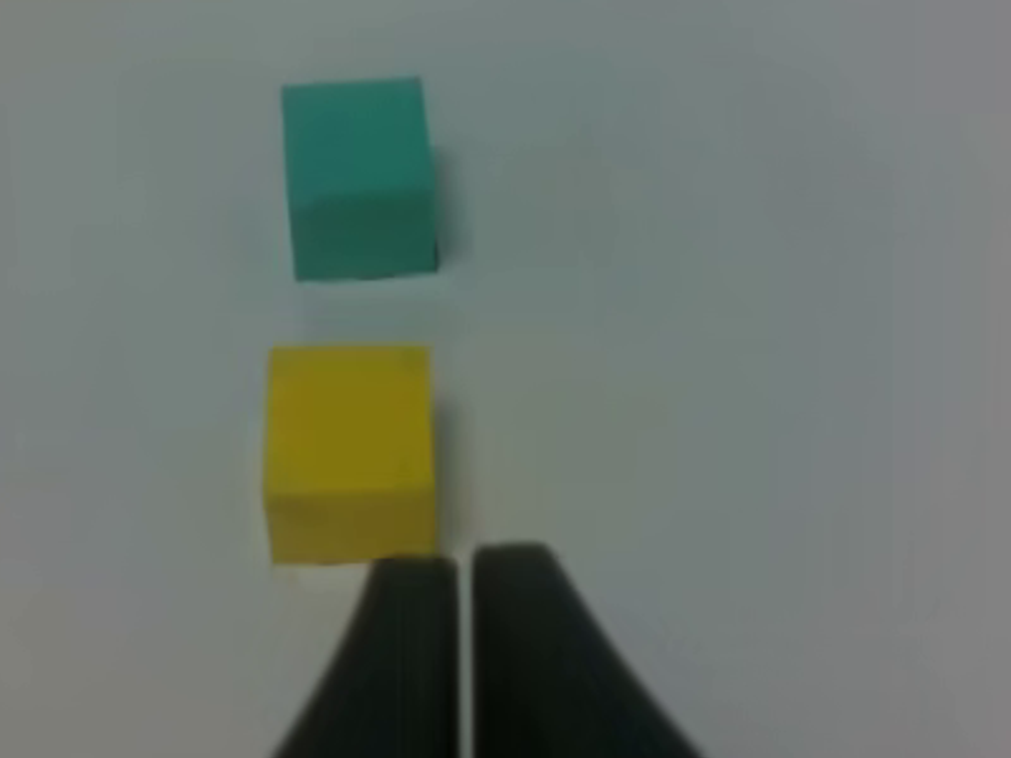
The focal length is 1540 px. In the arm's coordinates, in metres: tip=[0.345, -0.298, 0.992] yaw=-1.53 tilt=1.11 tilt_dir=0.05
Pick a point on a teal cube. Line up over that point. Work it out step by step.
Teal cube: pixel (357, 175)
Going straight down, the gripper lands: below the image
Gap right in the image: about -0.007 m
Gap up in the image: about 0.227 m
Image right, in the arm's axes = (cos(yaw), sin(yaw)) = (cos(-1.53), sin(-1.53)) = (0.041, -0.999)
Image up, in the arm's axes = (-sin(yaw), cos(yaw)) = (0.999, 0.041)
Move = gap right * image right + gap up * image up = -0.007 * (0.041, -0.999) + 0.227 * (0.999, 0.041) = (0.226, 0.016) m
Target = tip + move = (0.345, -0.298) + (0.226, 0.016) = (0.571, -0.282) m
Length of the move = sqrt(0.226^2 + 0.016^2) = 0.227 m
Already lined up (within 0.02 m)? 0.227 >= 0.02, so no
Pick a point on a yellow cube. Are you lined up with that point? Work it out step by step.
Yellow cube: pixel (350, 448)
Going straight down, the gripper lands: below the image
Gap right in the image: about -0.008 m
Gap up in the image: about 0.143 m
Image right, in the arm's axes = (cos(yaw), sin(yaw)) = (cos(-1.53), sin(-1.53)) = (0.041, -0.999)
Image up, in the arm's axes = (-sin(yaw), cos(yaw)) = (0.999, 0.041)
Move = gap right * image right + gap up * image up = -0.008 * (0.041, -0.999) + 0.143 * (0.999, 0.041) = (0.143, 0.014) m
Target = tip + move = (0.345, -0.298) + (0.143, 0.014) = (0.488, -0.284) m
Length of the move = sqrt(0.143^2 + 0.014^2) = 0.144 m
Lined up (within 0.02 m)? 0.144 >= 0.02, so no
